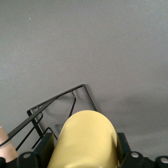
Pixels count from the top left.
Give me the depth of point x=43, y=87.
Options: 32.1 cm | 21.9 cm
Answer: 32.1 cm
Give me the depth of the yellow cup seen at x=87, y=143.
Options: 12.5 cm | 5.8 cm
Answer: 12.5 cm
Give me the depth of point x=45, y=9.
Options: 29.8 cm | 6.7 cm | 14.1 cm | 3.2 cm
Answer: 29.8 cm
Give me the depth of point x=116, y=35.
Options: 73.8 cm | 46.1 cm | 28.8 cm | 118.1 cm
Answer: 28.8 cm
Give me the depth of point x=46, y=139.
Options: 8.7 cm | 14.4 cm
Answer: 14.4 cm
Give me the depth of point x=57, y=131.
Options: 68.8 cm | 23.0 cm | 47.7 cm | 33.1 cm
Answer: 33.1 cm
